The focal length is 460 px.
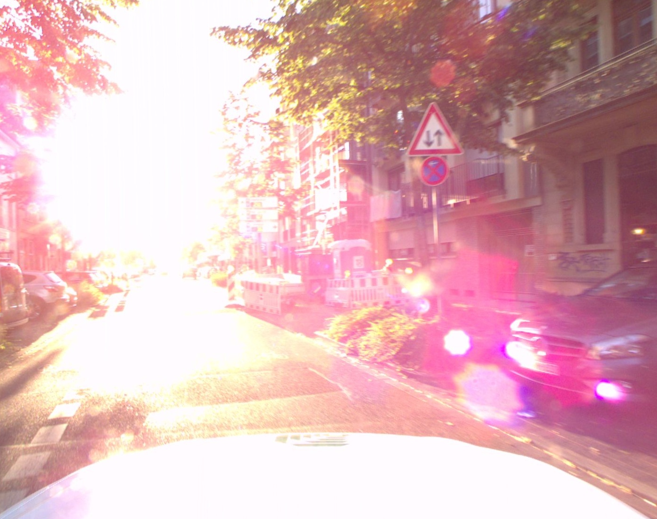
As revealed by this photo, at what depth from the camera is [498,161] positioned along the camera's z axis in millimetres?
15067

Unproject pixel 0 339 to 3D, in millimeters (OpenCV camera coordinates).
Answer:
(-6032, 1453, 8071)

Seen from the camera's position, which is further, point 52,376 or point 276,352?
point 276,352

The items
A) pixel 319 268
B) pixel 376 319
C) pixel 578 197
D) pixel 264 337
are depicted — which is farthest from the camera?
pixel 319 268

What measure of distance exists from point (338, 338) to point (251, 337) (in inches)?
81.6

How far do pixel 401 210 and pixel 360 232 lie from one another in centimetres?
542

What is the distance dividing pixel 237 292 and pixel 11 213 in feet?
75.0

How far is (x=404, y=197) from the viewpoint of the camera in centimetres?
1910

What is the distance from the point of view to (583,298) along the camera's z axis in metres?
5.65

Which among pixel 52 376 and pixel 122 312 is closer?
pixel 52 376

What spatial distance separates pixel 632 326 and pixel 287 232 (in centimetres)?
3565

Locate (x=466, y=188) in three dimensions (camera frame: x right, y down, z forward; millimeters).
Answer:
(4895, -2481, 16568)

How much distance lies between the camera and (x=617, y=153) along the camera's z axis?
440 inches

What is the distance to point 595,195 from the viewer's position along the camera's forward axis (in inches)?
467

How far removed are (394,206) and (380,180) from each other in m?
2.47

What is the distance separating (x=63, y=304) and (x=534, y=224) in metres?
14.6

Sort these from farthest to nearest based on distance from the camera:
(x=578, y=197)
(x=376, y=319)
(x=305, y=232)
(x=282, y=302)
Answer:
(x=305, y=232), (x=282, y=302), (x=578, y=197), (x=376, y=319)

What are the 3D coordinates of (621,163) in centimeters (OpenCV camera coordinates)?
(851, -277, 1378)

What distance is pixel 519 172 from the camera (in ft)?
44.6

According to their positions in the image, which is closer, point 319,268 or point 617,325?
point 617,325

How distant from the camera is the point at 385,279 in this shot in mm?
14736

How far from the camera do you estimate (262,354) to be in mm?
7817

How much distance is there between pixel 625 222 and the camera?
11.4 meters
